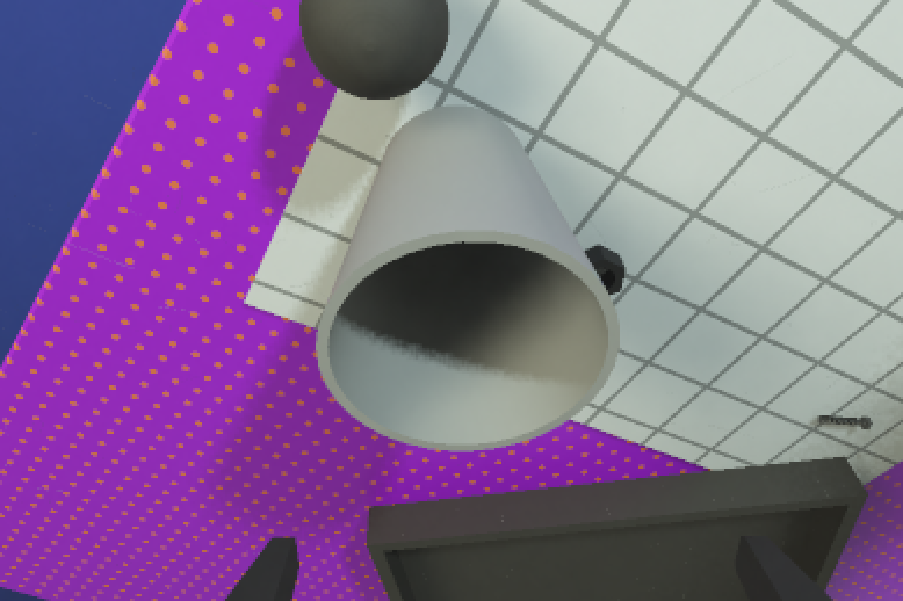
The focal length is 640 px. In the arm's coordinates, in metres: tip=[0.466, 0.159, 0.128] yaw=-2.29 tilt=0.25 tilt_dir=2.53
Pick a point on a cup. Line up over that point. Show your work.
Cup: at (465, 305)
Spot straight below the gripper: (467, 144)
Error right in the picture ~ -0.002 m
Error up in the picture ~ -0.043 m
Picture right, in the arm's axes = (cos(yaw), sin(yaw)) = (cos(-2.29), sin(-2.29)) = (-0.659, -0.752)
Picture up, in the arm's axes = (-sin(yaw), cos(yaw)) = (0.752, -0.659)
Move = error right * picture right + error up * picture up = -0.002 * (-0.659, -0.752) + (-0.043) * (0.752, -0.659) = (-0.031, 0.030) m
New position = tip + move = (0.466, 0.159) + (-0.031, 0.030) = (0.435, 0.189) m
Length of the move = sqrt((-0.031)**2 + 0.030**2) = 0.043 m
Lined up already (within 0.02 m)? 0.043 >= 0.02, so no
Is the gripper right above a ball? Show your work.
Ball: at (374, 19)
Spot straight below the gripper: (467, 144)
Error right in the picture ~ -0.026 m
Error up in the picture ~ 0.053 m
Picture right, in the arm's axes = (cos(yaw), sin(yaw)) = (cos(-2.29), sin(-2.29)) = (-0.659, -0.752)
Picture up, in the arm's axes = (-sin(yaw), cos(yaw)) = (0.752, -0.659)
Move = error right * picture right + error up * picture up = -0.026 * (-0.659, -0.752) + 0.053 * (0.752, -0.659) = (0.057, -0.015) m
New position = tip + move = (0.466, 0.159) + (0.057, -0.015) = (0.523, 0.144) m
Length of the move = sqrt(0.057**2 + (-0.015)**2) = 0.059 m
Lined up (within 0.02 m)? 0.059 >= 0.02, so no
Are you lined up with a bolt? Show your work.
Bolt: at (846, 421)
Spot straight below the gripper: (467, 144)
Error right in the picture ~ 0.193 m
Error up in the picture ~ -0.159 m
Picture right, in the arm's axes = (cos(yaw), sin(yaw)) = (cos(-2.29), sin(-2.29)) = (-0.659, -0.752)
Picture up, in the arm's axes = (-sin(yaw), cos(yaw)) = (0.752, -0.659)
Move = error right * picture right + error up * picture up = 0.193 * (-0.659, -0.752) + (-0.159) * (0.752, -0.659) = (-0.247, -0.040) m
New position = tip + move = (0.466, 0.159) + (-0.247, -0.040) = (0.219, 0.119) m
Length of the move = sqrt((-0.247)**2 + (-0.040)**2) = 0.250 m
Lined up (within 0.02 m)? 0.250 >= 0.02, so no
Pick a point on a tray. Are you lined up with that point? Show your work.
Tray: at (604, 588)
Spot straight below the gripper: (467, 144)
Error right in the picture ~ 0.093 m
Error up in the picture ~ -0.328 m
Picture right, in the arm's axes = (cos(yaw), sin(yaw)) = (cos(-2.29), sin(-2.29)) = (-0.659, -0.752)
Picture up, in the arm's axes = (-sin(yaw), cos(yaw)) = (0.752, -0.659)
Move = error right * picture right + error up * picture up = 0.093 * (-0.659, -0.752) + (-0.328) * (0.752, -0.659) = (-0.308, 0.146) m
New position = tip + move = (0.466, 0.159) + (-0.308, 0.146) = (0.158, 0.305) m
Length of the move = sqrt((-0.308)**2 + 0.146**2) = 0.341 m
Lined up (within 0.02 m)? 0.341 >= 0.02, so no
